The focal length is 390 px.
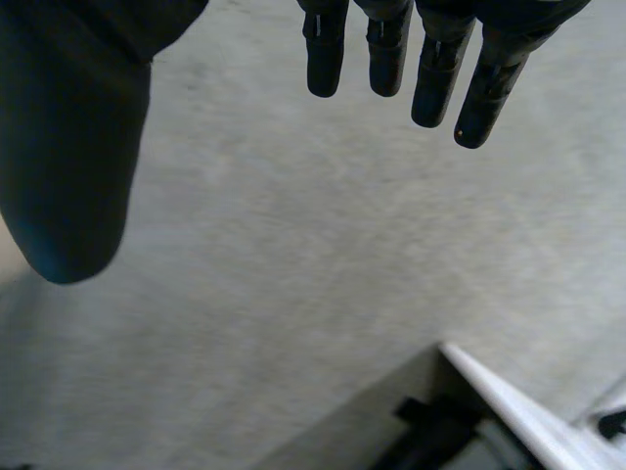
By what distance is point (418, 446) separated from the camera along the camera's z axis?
1204 mm

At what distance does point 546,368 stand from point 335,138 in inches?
48.72

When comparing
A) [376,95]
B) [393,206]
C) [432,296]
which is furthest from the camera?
[432,296]

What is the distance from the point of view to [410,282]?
3.154 ft

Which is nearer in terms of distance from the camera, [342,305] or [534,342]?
[342,305]

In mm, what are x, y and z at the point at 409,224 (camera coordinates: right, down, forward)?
(226, -16, 877)

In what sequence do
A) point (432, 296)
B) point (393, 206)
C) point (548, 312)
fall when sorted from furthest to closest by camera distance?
1. point (548, 312)
2. point (432, 296)
3. point (393, 206)

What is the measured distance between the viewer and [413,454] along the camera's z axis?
1199 millimetres

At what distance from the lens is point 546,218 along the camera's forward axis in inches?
40.08

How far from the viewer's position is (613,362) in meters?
1.534

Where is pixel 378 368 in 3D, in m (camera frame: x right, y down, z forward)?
(0.191, 0.382, 1.076)

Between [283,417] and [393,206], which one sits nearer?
[393,206]

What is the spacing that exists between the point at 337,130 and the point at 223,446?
2.851ft

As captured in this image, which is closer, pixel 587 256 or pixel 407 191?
pixel 407 191

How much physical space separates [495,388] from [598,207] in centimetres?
57.9

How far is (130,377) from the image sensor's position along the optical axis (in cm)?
82.8

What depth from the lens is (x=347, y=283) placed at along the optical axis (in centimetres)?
89.8

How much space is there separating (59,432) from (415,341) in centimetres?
88.6

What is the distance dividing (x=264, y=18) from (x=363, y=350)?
801 millimetres

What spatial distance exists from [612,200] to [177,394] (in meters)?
1.262

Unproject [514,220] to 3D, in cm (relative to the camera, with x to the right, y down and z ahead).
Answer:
(52.7, -2.8, 98.3)

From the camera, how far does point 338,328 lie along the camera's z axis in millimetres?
955

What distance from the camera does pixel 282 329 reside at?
898 millimetres
